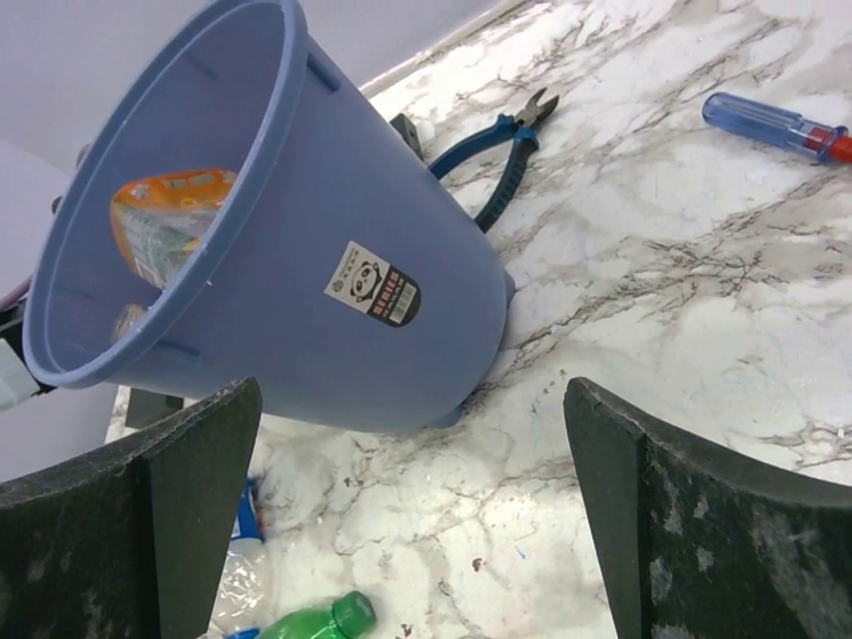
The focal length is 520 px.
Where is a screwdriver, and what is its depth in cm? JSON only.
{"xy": [780, 127], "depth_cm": 34.7}
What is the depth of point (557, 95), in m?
0.479
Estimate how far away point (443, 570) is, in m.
0.396
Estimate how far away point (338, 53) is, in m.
0.685
